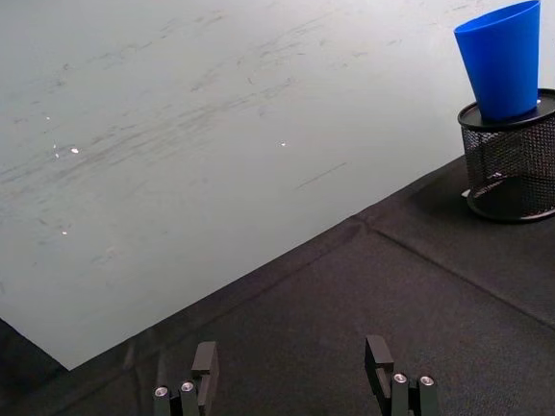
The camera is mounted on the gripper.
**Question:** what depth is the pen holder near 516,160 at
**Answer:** The estimated depth of the pen holder near 516,160 from the camera is 324mm.

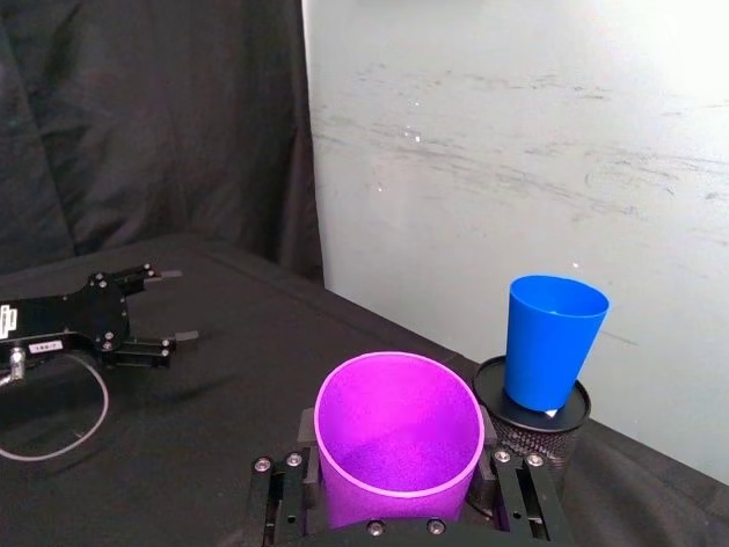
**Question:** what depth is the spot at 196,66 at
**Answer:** The estimated depth of the spot at 196,66 from the camera is 771mm.

